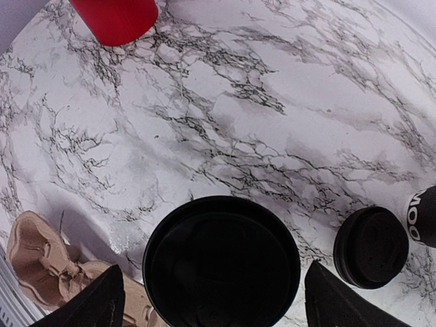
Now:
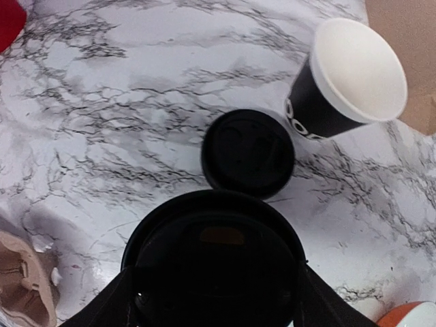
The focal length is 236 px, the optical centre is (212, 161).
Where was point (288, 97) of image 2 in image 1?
[415, 204]
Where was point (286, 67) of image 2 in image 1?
[413, 168]
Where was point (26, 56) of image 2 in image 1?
[157, 64]
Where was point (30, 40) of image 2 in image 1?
[163, 45]
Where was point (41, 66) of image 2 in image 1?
[179, 84]
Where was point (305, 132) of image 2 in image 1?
[417, 238]
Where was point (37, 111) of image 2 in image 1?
[170, 138]
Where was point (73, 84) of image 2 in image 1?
[221, 124]
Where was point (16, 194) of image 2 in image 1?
[126, 221]
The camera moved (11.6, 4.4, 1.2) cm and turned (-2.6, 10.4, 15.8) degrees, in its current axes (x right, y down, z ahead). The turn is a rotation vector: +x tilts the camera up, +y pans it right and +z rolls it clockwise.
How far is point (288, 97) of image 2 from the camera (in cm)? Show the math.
Same point in image 1: (415, 204)
Lens distortion: too large to triangulate
Estimated depth ≈ 21.7 cm
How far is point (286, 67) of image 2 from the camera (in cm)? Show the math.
Same point in image 1: (413, 168)
Lens distortion: too large to triangulate
Estimated depth ≈ 25.2 cm
